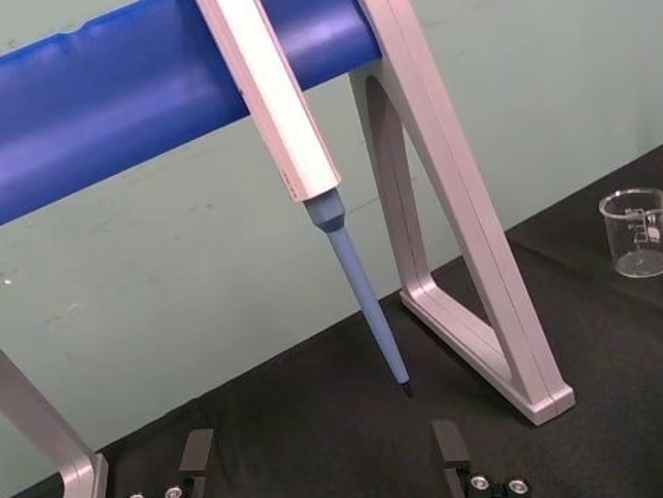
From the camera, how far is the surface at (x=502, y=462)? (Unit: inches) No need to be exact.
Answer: Approximately 11 inches.
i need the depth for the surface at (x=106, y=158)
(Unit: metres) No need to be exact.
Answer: Approximately 0.25 metres.
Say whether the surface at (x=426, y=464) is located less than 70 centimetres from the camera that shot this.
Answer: Yep.
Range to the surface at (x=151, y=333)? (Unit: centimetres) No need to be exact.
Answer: Approximately 68 centimetres.
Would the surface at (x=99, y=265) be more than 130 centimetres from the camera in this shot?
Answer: Nope.
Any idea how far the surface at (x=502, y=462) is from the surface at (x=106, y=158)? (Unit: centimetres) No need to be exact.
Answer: Approximately 24 centimetres.
